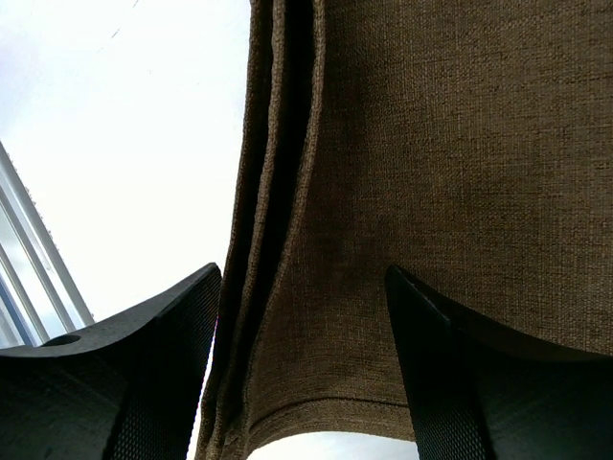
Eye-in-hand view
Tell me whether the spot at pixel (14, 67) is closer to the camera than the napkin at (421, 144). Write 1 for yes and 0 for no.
0

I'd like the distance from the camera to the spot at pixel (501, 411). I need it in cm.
6.2 cm.

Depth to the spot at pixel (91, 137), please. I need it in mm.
210 mm.

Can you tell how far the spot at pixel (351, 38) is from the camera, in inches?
5.5 in.

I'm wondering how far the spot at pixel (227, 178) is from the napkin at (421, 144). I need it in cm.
9.0 cm.

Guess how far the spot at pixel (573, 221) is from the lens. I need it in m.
0.123 m.

